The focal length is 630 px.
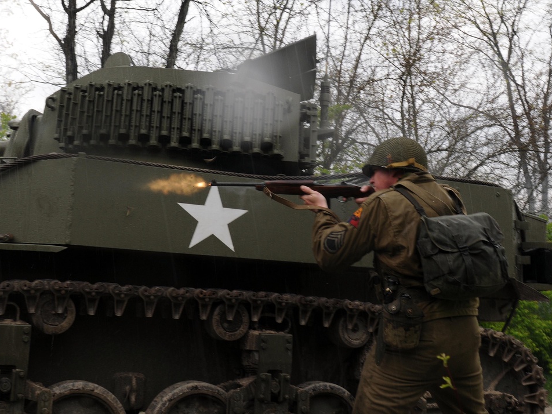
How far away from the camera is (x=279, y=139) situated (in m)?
5.18

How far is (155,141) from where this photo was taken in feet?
16.1

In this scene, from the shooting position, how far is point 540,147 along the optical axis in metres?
12.0

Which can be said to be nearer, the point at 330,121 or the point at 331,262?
the point at 331,262

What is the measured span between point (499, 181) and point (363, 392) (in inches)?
387

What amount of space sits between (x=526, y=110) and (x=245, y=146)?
8701mm

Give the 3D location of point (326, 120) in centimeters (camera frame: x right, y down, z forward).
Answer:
(53, -91, 666)

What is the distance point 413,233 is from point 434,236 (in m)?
0.11

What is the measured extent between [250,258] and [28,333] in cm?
154

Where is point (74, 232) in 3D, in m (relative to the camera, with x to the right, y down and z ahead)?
(-1.30, 0.17, 4.06)

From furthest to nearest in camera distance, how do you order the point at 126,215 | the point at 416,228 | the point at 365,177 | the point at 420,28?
1. the point at 420,28
2. the point at 365,177
3. the point at 126,215
4. the point at 416,228

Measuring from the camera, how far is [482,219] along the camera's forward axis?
324 cm

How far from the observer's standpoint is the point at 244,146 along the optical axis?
513 centimetres

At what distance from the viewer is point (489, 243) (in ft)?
10.2

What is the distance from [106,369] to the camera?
4.61 metres

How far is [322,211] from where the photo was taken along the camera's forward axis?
342 centimetres

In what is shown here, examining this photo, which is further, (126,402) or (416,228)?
(126,402)

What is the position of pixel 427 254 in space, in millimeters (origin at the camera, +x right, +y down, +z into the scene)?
(724, 226, 3015)

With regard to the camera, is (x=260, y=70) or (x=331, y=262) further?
(x=260, y=70)

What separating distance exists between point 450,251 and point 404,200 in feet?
1.12

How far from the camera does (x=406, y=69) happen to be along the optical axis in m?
11.1

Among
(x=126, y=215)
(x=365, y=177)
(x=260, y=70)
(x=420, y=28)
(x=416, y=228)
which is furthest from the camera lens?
(x=420, y=28)

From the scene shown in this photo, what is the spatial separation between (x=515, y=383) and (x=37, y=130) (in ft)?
15.7
